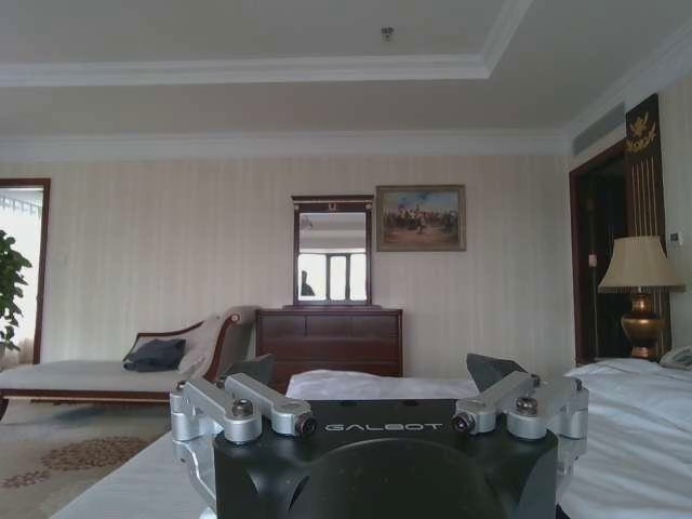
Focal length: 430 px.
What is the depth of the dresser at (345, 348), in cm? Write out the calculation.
Physical size ≈ 113.9 cm
Edges: (256, 350), (401, 348)
Size in pixels = √((401 − 256)² + (350 − 348)²) = 145 px
Distance from the camera = focal length × physical size / size in pixels = 430 × 113.9 / 145 = 337.8 cm
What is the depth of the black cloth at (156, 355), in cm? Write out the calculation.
Physical size ≈ 47.1 cm
Edges: (125, 357), (182, 354)
Size in pixels = √((182 − 125)² + (357 − 354)²) = 57 px
Distance from the camera = focal length × physical size / size in pixels = 430 × 47.1 / 57 = 355.3 cm
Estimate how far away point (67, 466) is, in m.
2.41
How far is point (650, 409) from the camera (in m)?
1.28
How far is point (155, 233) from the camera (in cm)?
395.5
